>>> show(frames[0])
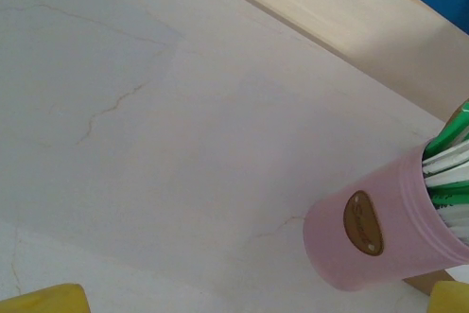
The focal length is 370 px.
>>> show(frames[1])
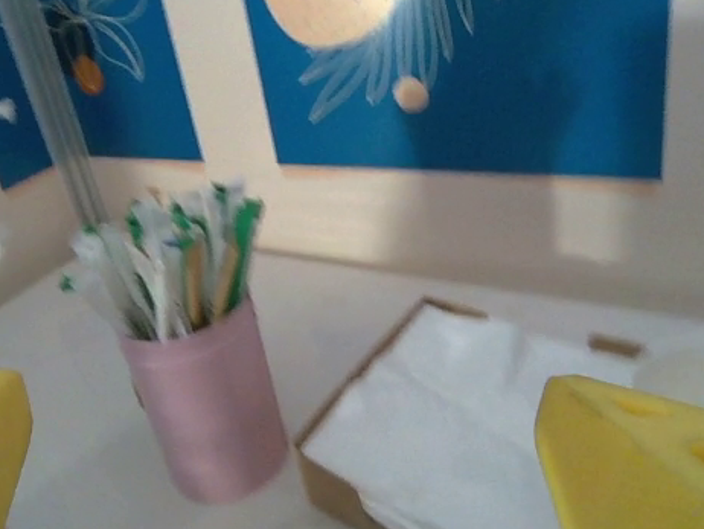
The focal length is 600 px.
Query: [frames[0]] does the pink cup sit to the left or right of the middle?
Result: right
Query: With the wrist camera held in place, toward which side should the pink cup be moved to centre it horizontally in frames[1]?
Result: right
